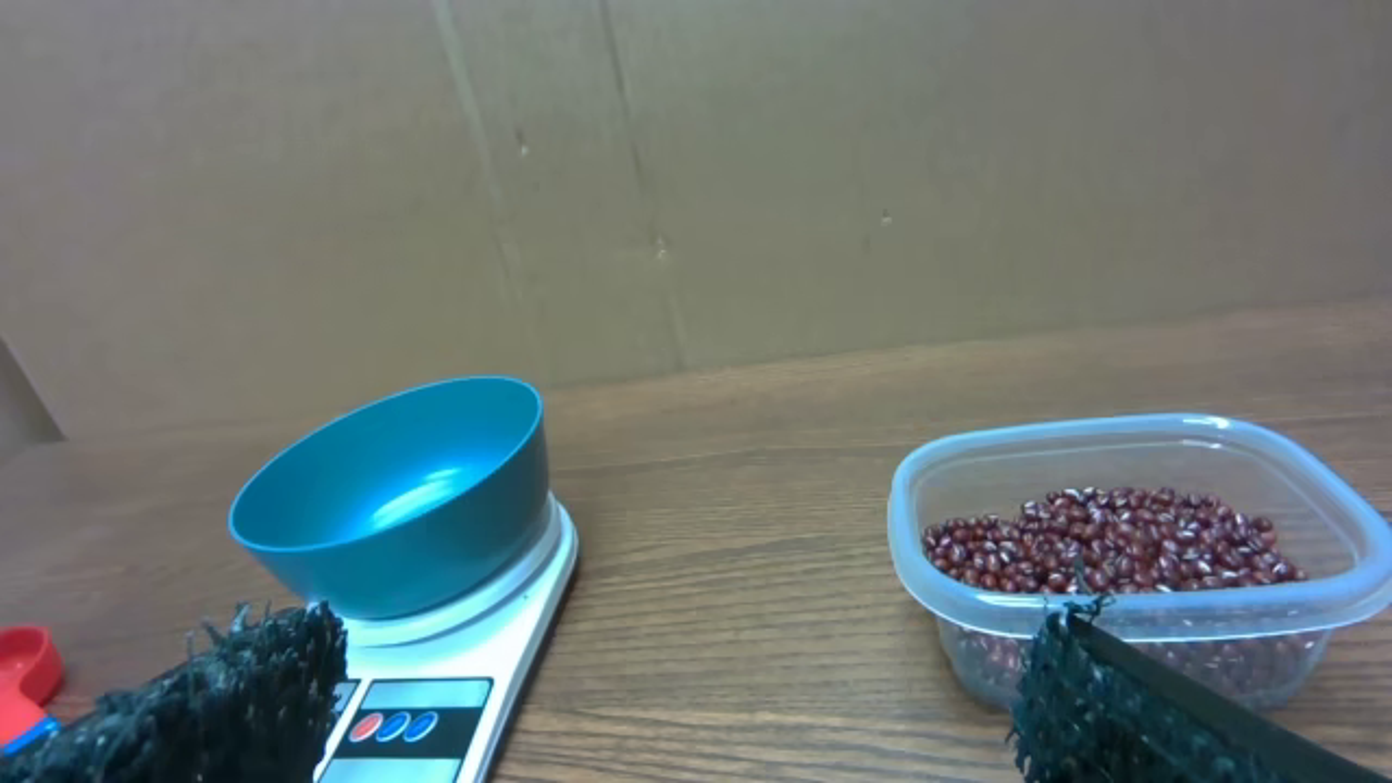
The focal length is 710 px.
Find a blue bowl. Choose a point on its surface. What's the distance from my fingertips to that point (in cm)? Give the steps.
Where the fingertips would meet: pixel (688, 648), depth: about 9.5 cm
Blue bowl: pixel (394, 466), depth: about 45.0 cm
Ahead = object depth - fingertip depth = 45.0 - 9.5 = 35.5 cm
Right of the fingertips: about -18.8 cm
Down from the fingertips: about 1.5 cm
Total distance = sqrt(ahead^2 + right^2 + down^2) = sqrt(35.5^2 + (-18.8)^2 + 1.5^2) = 40.2 cm
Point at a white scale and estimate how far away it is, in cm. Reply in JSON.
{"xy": [427, 699], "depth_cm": 32.5}
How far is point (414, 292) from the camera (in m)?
0.681
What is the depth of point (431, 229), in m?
0.649
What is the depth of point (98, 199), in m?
0.708
